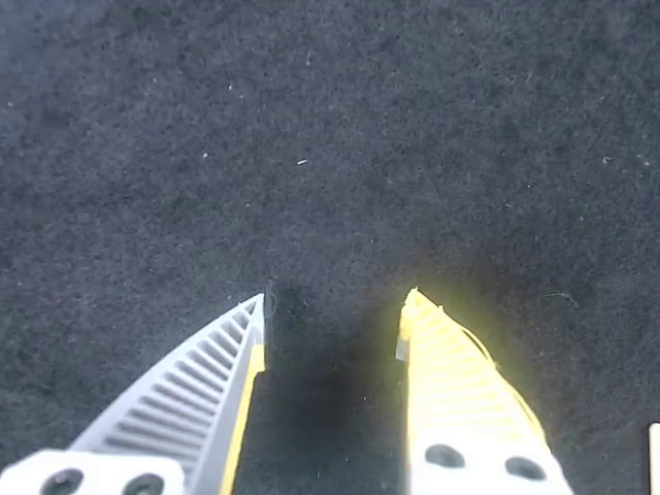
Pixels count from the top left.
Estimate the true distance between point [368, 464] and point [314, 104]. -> About 0.115 metres.
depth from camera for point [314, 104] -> About 0.129 metres.
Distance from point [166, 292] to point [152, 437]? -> About 0.063 metres.
